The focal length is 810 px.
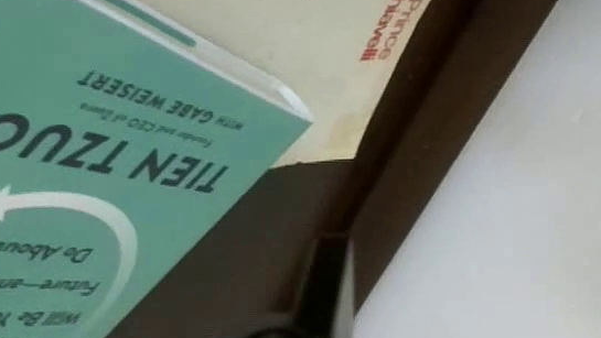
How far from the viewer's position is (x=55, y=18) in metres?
0.211

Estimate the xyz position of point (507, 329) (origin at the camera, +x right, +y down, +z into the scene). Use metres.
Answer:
(0.121, 0.094, 0.462)

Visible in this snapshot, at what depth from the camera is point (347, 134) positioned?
1.288ft

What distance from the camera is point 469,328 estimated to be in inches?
18.77

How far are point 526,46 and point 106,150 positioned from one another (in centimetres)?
22.9

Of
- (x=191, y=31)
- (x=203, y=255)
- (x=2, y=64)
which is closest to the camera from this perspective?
(x=2, y=64)

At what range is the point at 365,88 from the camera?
37.2 cm

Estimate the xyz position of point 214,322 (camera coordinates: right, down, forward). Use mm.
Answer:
(-45, 83, 448)

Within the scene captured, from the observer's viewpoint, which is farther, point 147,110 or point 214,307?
point 214,307

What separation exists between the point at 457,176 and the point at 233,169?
0.646 ft

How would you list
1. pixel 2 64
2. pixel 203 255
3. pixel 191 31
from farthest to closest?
pixel 203 255, pixel 191 31, pixel 2 64

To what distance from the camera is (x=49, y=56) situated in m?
0.218

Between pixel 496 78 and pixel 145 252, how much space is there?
0.649ft

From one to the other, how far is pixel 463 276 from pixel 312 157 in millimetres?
144

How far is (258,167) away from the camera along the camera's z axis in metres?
0.314

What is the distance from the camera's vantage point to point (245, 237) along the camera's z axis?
1.319 feet

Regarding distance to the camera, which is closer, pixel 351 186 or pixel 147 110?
pixel 147 110

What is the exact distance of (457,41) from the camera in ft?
1.294

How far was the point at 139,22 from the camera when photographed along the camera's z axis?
234 millimetres

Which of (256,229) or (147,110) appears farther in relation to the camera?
(256,229)

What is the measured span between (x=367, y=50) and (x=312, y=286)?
9.07 inches

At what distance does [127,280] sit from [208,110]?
8.3 cm

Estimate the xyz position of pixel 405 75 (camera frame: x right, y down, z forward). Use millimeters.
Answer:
(51, -45, 387)
